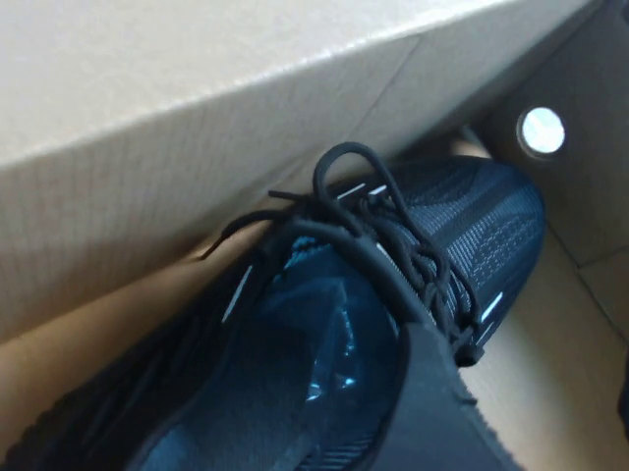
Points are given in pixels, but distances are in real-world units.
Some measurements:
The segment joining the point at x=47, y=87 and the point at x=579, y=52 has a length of 0.248 m.
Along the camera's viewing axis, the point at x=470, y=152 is 0.346 m out.
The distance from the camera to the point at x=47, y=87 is 0.142 m.
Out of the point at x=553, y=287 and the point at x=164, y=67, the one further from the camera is the point at x=553, y=287.
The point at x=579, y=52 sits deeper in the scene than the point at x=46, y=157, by 0.156 m.
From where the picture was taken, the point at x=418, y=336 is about 0.105 m away.
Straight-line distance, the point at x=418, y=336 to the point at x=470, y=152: 0.262 m.
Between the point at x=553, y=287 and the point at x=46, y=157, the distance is 0.276 m.
